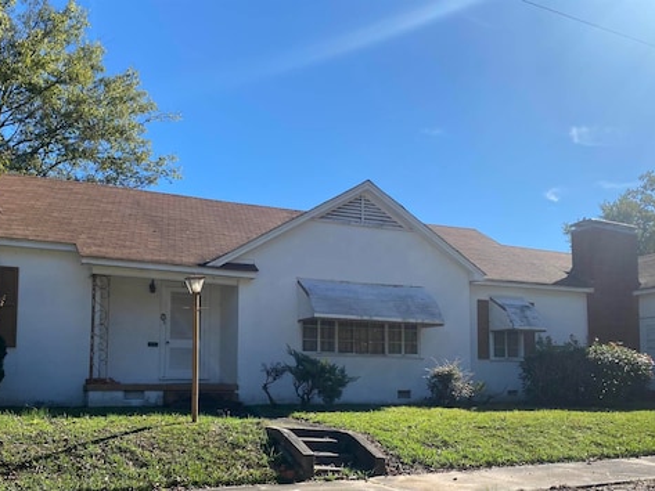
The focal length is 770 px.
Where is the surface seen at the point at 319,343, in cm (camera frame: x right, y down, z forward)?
(-19, 223, 1748)

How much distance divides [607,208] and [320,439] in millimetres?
37248

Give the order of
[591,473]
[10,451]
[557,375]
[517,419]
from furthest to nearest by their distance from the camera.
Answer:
[557,375], [517,419], [591,473], [10,451]

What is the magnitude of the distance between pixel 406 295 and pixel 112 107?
16.9 m

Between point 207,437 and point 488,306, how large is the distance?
36.3ft

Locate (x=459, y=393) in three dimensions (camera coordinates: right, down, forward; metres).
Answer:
(2.92, 3.30, 17.29)

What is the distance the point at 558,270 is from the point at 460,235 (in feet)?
10.2

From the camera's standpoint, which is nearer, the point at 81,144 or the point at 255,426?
the point at 255,426

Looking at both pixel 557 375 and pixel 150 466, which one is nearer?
pixel 150 466

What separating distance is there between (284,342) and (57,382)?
485cm

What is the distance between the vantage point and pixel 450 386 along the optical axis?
1721 cm

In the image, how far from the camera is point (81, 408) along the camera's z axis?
13616mm

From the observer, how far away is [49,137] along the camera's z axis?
28.6 meters

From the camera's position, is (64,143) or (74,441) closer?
(74,441)

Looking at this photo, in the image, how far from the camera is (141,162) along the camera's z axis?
30.5 meters

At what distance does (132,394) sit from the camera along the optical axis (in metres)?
14.9

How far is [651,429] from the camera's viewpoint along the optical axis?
14931 millimetres

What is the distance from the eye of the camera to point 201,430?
1114 centimetres

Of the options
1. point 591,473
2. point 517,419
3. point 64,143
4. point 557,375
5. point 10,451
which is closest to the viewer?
point 10,451

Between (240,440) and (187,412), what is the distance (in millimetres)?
2825

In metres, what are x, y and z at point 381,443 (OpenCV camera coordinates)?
(0.82, 3.02, 11.80)

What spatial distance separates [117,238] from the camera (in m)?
16.1

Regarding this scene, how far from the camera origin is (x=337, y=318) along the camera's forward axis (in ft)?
54.4
